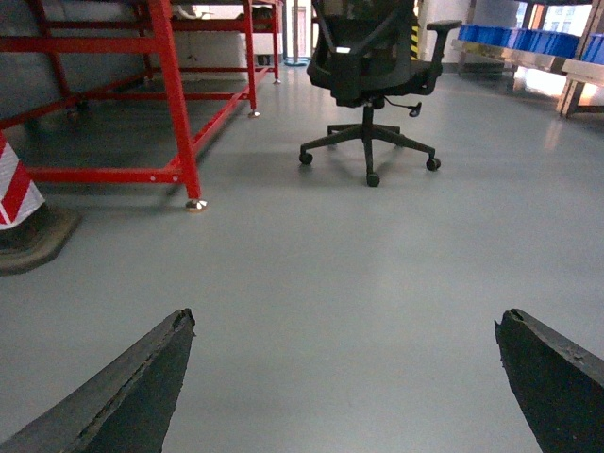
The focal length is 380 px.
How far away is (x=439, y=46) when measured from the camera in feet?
4.961

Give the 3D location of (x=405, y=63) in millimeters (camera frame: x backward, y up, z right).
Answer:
(-1425, 648, 367)

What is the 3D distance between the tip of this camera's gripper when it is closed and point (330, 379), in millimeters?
722

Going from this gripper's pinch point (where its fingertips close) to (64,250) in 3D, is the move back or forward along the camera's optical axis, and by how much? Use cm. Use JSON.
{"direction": "forward", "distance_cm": 106.4}

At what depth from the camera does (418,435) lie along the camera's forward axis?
0.671m

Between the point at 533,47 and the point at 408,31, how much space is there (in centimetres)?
193.8

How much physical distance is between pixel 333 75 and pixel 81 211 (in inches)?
42.77

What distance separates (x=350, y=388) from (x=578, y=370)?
0.737 metres

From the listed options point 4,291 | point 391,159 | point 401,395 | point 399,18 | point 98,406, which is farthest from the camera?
point 391,159

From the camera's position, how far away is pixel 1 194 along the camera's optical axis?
1056 mm

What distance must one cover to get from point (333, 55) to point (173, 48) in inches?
23.80

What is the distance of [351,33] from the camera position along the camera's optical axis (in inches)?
57.82

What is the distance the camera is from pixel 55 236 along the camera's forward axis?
1183 millimetres

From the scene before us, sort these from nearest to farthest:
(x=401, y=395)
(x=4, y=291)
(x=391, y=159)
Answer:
(x=401, y=395) < (x=4, y=291) < (x=391, y=159)

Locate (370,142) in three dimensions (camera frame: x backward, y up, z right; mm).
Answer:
(-1681, 407, 276)

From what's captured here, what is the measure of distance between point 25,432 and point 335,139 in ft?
5.840

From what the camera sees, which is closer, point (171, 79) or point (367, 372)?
point (367, 372)

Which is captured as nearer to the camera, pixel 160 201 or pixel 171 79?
pixel 171 79

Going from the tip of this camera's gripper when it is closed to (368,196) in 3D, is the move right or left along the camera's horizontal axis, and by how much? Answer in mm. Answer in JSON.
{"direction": "right", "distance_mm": 228}

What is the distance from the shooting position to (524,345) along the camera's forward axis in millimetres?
87

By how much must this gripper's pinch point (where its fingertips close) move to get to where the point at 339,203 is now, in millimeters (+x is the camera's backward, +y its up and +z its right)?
(-1342, 141, 108)

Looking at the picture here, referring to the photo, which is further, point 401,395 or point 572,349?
point 401,395

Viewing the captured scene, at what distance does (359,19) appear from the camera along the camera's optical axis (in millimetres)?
1430

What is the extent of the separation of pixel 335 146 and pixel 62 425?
2047mm

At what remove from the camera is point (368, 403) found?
726mm

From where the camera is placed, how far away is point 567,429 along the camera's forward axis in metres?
0.077

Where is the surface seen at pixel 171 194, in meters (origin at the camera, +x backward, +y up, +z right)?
(-1.508, 0.158, -0.549)
